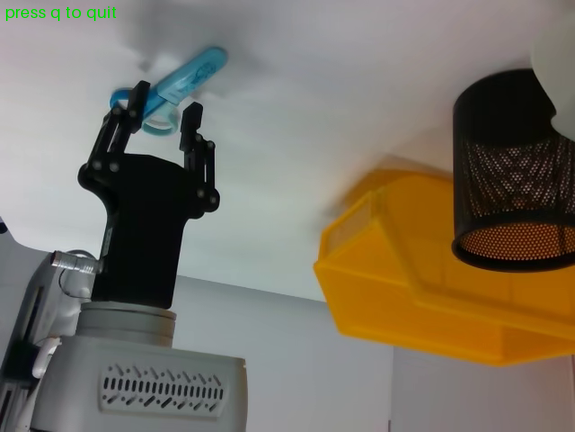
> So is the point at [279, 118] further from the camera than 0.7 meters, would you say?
No.
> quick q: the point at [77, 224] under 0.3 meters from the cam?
No.
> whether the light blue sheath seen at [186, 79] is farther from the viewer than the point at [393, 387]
No.
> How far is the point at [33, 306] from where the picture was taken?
1.91 meters.
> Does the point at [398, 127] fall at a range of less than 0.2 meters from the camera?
No.
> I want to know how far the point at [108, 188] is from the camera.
0.32 meters.
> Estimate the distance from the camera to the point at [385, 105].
0.39 meters.
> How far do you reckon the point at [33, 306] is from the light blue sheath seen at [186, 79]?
1.79 meters.
